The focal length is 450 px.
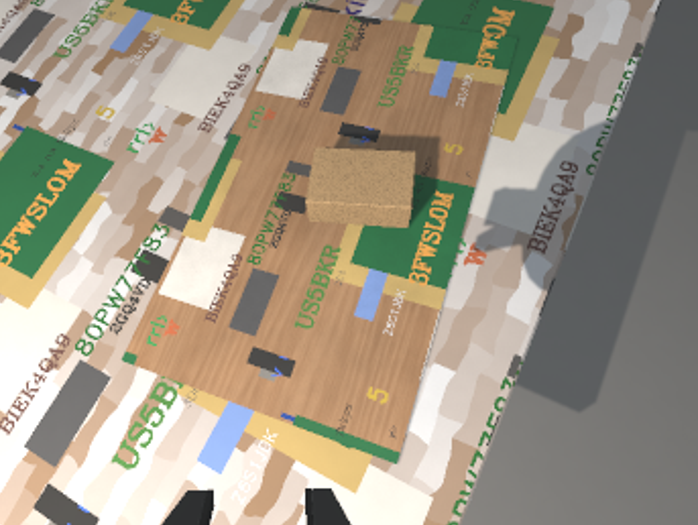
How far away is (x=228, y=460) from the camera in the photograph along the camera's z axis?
29.0cm

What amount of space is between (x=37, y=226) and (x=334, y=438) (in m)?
0.311

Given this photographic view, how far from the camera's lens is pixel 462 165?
37.9cm

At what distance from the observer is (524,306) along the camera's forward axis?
1.091 ft

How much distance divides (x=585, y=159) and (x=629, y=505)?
85.1cm

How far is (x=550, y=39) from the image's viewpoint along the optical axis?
0.432m

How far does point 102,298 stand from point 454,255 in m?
0.275

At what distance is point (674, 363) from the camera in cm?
103.4

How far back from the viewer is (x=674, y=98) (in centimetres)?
131.7

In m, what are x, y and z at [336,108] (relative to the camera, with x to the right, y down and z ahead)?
(-0.013, -0.130, 0.407)

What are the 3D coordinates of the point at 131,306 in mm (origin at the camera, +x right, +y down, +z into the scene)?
(-172, 35, 338)

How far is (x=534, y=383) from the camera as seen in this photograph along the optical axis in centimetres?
101.8

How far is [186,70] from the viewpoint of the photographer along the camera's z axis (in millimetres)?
437

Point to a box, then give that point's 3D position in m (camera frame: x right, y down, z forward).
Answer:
[361,186], at (0.007, -0.053, 0.338)
